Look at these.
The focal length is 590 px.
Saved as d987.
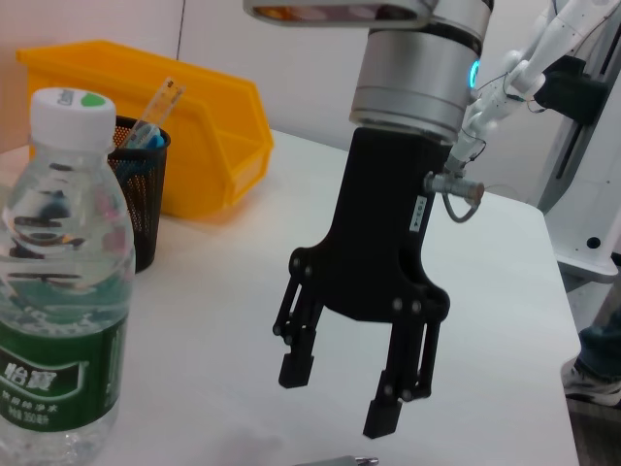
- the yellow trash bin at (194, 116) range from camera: 0.516 meters
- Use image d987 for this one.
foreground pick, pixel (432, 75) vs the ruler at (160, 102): Pixel (432, 75)
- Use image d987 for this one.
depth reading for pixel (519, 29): 2.286 meters
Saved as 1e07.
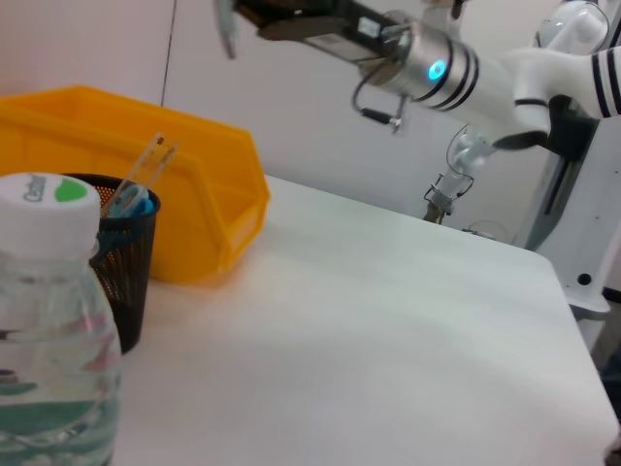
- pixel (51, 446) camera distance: 0.193 meters
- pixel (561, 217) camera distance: 1.963 meters
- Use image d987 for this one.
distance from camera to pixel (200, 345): 0.407 meters
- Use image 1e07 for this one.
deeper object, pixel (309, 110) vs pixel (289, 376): Pixel (309, 110)
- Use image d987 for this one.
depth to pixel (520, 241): 0.724 meters
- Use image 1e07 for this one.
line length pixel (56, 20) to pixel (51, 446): 0.536 meters
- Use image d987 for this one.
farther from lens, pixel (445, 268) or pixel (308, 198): Pixel (308, 198)
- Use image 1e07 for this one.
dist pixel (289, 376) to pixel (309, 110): 0.524 meters
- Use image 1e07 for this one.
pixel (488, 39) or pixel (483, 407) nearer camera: Pixel (483, 407)
